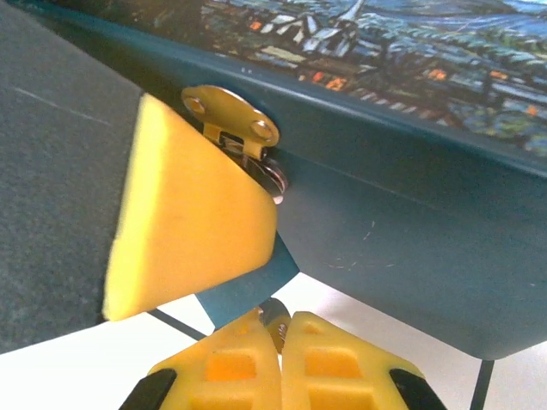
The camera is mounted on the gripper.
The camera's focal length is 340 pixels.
**Question:** Which is the closer of the two, the surface at (243, 202) or the surface at (186, 315)?
**Answer:** surface at (243, 202)

**Question:** Distance of the surface at (162, 368) relative to the surface at (180, 355) (meters)? Leave out the unit.
**Answer:** 0.005

**Question:** Camera distance of the surface at (334, 392) (meters)? Leave out the unit.
**Answer:** 0.057

**Question:** distance from camera to the surface at (169, 225) (meters)? Leave out the unit.
**Answer:** 0.053

